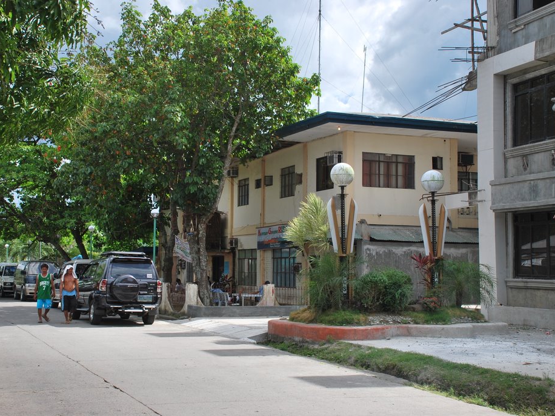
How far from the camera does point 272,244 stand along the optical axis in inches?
1134

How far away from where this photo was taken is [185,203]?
25.7m

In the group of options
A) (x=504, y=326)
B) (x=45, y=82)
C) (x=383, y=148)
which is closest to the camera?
(x=45, y=82)

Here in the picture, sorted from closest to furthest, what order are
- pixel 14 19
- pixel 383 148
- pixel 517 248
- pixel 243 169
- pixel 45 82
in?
pixel 14 19, pixel 45 82, pixel 517 248, pixel 383 148, pixel 243 169

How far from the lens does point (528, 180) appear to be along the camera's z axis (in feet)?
56.8

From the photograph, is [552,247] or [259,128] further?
[259,128]

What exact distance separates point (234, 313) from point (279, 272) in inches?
288

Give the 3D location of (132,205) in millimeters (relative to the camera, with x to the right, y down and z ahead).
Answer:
(-7602, -127, 34899)

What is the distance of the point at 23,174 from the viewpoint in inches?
1401

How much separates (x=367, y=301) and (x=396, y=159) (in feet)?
41.8

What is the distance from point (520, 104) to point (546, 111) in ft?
3.83

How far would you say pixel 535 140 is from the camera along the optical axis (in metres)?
17.7

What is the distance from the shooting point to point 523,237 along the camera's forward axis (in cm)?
1833

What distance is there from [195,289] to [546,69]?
1280 centimetres

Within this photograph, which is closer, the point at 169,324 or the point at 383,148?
the point at 169,324

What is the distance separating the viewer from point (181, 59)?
24594 mm

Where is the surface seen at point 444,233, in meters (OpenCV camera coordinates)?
(3.94, 0.60, 15.78)

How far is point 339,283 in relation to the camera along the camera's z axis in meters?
14.3

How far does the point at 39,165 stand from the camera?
36.5 metres

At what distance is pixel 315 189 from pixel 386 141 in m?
3.35

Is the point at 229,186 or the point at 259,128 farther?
the point at 229,186

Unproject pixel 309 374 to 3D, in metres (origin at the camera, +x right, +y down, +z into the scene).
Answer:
(0.50, 2.62, 10.48)

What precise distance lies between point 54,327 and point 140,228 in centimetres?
1721
